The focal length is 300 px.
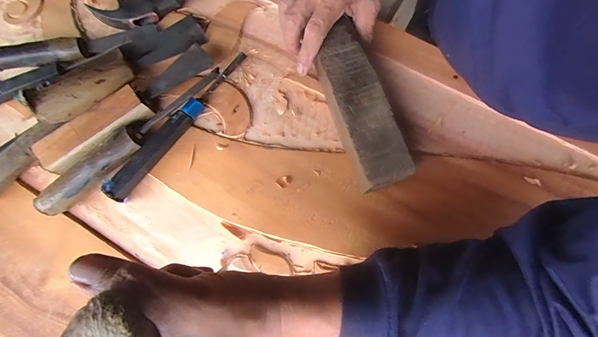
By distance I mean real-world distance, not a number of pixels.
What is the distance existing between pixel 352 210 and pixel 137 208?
249 millimetres

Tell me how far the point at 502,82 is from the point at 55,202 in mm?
492

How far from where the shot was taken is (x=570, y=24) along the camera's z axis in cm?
21.8

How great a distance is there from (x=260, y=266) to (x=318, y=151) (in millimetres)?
147

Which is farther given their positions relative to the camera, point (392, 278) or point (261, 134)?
point (261, 134)

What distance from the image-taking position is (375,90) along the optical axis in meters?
0.326

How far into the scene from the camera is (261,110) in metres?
0.369

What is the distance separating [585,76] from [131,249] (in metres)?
0.453

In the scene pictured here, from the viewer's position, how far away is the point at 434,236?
32.8cm

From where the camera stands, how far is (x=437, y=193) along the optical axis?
33.7 cm

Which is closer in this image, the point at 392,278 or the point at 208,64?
the point at 392,278

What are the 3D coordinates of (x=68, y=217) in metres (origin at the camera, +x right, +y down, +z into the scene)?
(-0.260, 0.055, 0.334)

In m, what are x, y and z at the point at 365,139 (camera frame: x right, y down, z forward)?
(0.070, -0.030, 0.312)

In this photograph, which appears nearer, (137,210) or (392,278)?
(392,278)

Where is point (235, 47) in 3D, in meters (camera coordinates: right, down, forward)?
(-0.083, -0.159, 0.390)

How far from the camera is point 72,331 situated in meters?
0.139

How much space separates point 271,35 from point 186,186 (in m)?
0.226

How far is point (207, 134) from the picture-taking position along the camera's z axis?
14.15 inches

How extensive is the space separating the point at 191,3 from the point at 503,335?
0.492 metres

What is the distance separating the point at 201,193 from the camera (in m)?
0.343

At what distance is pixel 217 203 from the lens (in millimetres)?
340
